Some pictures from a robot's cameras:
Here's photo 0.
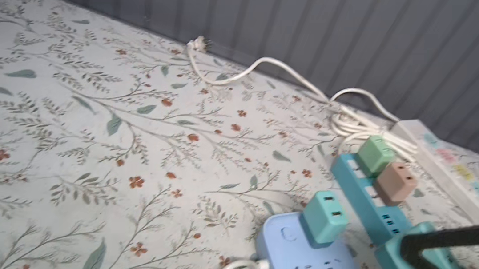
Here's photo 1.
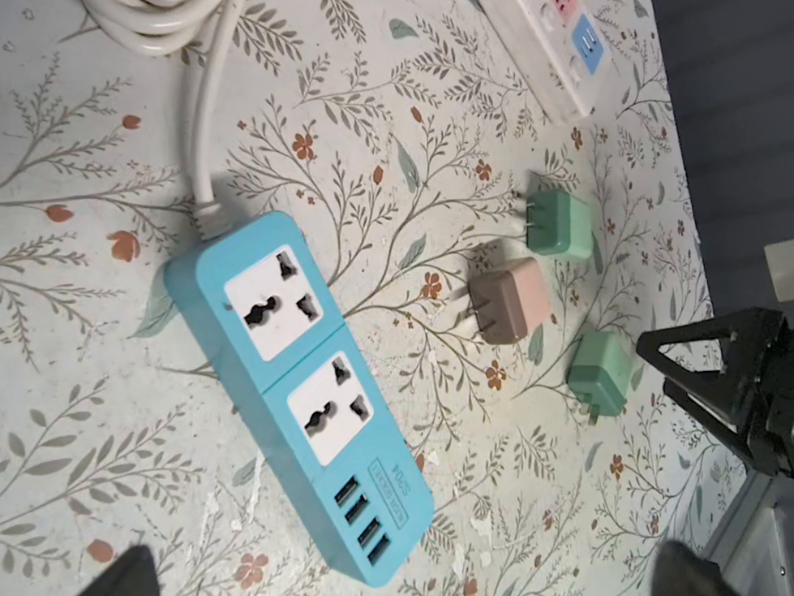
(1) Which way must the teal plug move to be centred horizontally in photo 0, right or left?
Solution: left
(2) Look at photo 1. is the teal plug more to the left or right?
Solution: right
